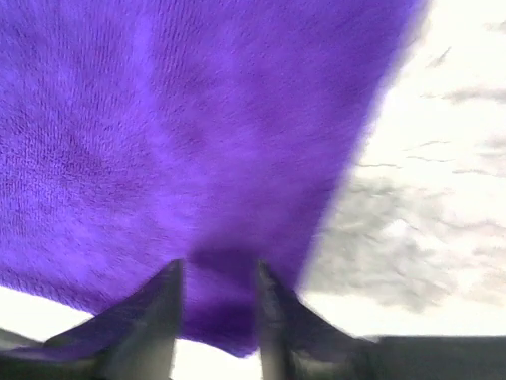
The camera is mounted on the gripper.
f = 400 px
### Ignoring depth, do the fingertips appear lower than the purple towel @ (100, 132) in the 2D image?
Yes.

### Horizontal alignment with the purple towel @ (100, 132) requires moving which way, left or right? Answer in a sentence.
The answer is left.

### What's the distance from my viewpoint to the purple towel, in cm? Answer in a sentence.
It's 13.6 centimeters away.

